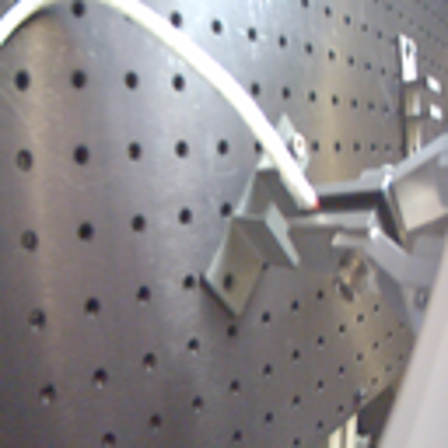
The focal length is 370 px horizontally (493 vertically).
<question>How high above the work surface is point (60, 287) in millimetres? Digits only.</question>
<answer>0</answer>
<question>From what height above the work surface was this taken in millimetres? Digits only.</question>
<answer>157</answer>
